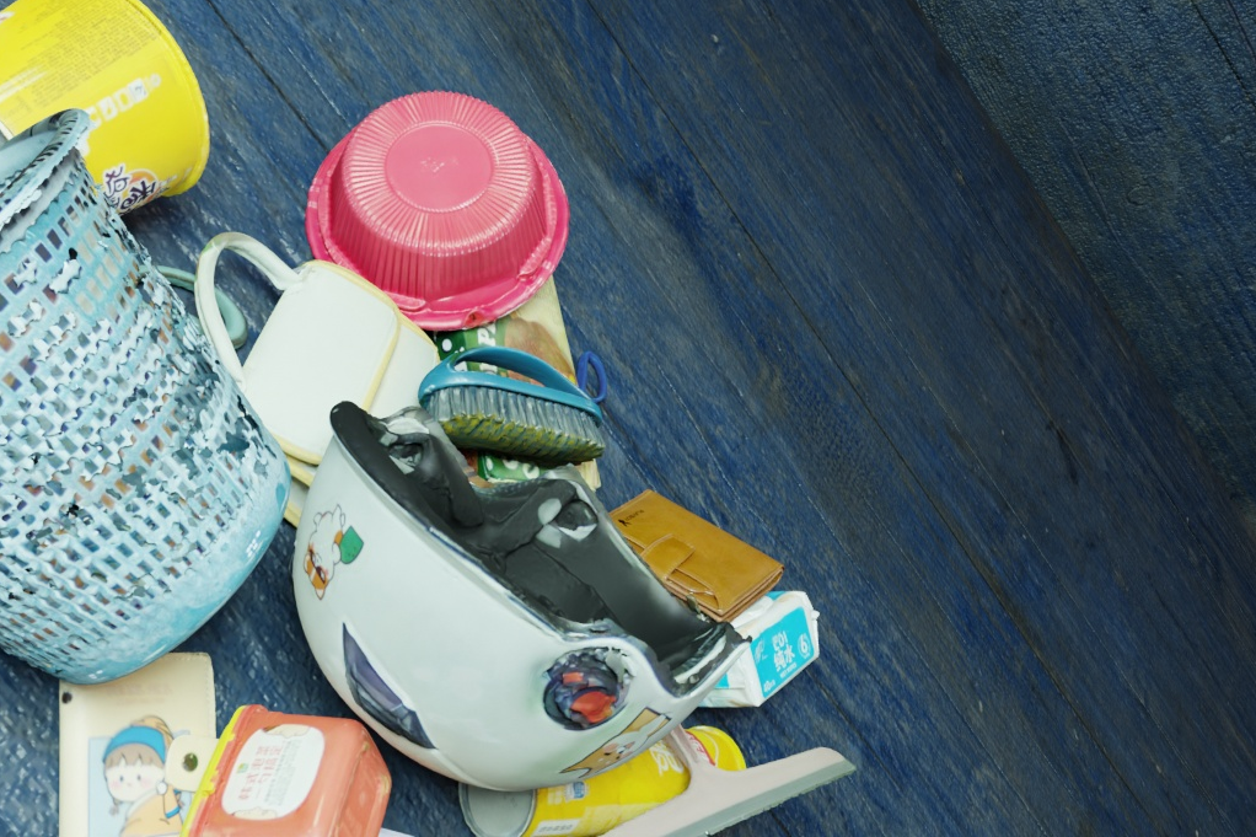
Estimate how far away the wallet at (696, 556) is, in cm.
88.1
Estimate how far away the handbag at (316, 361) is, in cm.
71.0
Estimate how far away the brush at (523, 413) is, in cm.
75.3
